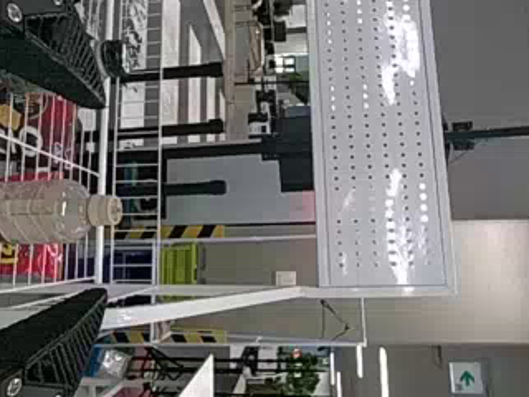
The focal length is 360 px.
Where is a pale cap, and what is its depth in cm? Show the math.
Position in the image: (104, 212)
Edges: (88, 210), (121, 210)
Apparent span = 121 − 88 = 33 px
Real span ≈ 3.1 cm
Distance = focal length × real span ÷ apparent span = 360 × 3.1 ÷ 33 = 33.8 cm
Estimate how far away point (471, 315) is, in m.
1.945
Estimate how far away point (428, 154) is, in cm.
52.7
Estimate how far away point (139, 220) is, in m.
2.287
